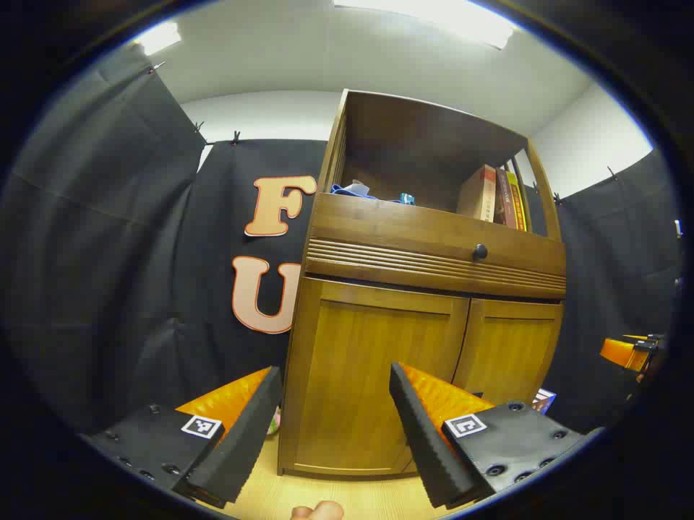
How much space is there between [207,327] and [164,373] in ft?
1.044

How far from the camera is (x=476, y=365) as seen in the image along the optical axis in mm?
335

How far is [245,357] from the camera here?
0.803m

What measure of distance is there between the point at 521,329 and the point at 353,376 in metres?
0.344

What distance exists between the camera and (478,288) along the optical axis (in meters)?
0.347

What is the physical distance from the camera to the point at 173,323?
70.7 cm

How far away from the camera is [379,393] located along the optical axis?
0.324m

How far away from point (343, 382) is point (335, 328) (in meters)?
0.108

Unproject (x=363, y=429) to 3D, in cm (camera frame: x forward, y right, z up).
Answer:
(31.2, 3.7, -34.9)

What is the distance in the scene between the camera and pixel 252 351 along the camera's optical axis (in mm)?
801

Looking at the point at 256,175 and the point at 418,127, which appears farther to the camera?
the point at 256,175

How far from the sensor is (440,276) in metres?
0.349

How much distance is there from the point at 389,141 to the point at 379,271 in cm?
65.2

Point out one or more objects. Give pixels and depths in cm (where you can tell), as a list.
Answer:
- wooden shoe cabinet (421, 361): 33.6 cm
- dark knob (479, 252): 34.5 cm
- light wooden floor (320, 495)

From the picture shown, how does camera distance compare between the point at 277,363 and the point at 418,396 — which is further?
the point at 277,363

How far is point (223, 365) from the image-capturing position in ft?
2.603

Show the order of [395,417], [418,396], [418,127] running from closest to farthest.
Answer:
[418,396] < [395,417] < [418,127]

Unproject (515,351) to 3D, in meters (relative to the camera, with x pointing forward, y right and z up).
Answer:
(0.339, 0.344, -0.205)
